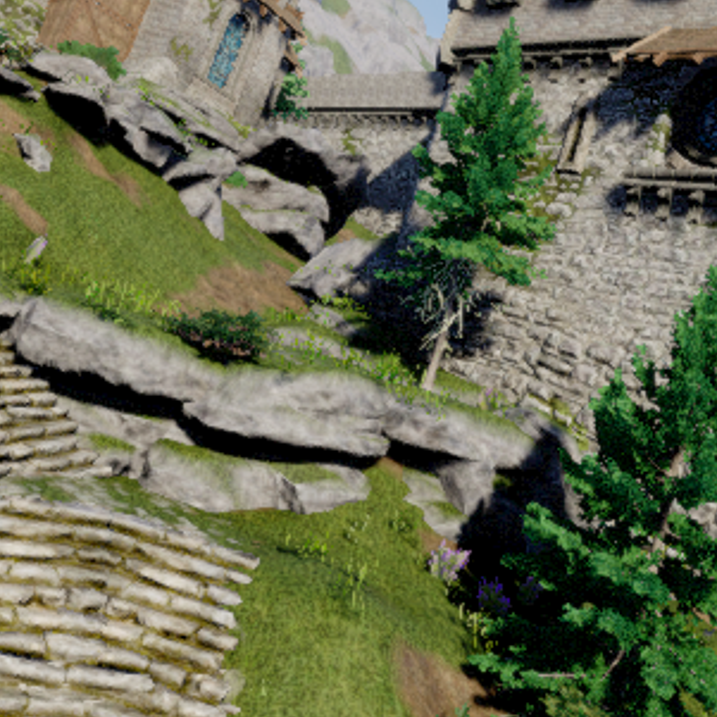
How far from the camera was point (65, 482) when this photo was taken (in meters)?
12.5

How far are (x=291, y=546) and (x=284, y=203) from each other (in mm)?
21533

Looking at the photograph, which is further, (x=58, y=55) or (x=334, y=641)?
(x=58, y=55)

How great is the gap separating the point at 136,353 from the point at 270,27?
87.9 ft

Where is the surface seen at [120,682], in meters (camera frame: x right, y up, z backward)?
(-2.68, -3.54, -9.35)

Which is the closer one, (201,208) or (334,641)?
(334,641)

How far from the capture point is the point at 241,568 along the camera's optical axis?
1147 cm

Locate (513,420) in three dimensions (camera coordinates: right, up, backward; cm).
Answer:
(341, -123, -1722)

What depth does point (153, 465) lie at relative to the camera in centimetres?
1398

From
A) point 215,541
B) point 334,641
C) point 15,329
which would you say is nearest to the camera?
point 334,641

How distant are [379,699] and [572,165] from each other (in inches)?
667

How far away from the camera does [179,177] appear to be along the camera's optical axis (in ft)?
81.4

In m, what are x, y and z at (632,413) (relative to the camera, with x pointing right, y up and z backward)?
(4.04, -0.72, -11.49)

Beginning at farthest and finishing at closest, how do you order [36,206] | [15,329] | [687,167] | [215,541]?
[687,167], [36,206], [15,329], [215,541]

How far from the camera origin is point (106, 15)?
3246 centimetres

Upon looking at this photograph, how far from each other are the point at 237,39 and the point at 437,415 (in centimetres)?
2602

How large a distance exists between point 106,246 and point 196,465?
8230 millimetres

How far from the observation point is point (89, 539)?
35.6 feet

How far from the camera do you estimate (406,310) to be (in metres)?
24.1

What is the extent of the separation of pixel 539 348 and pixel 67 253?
12684 mm

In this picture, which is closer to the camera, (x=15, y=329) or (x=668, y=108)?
(x=15, y=329)

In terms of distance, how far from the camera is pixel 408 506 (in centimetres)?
1548

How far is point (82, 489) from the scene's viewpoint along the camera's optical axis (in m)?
12.4
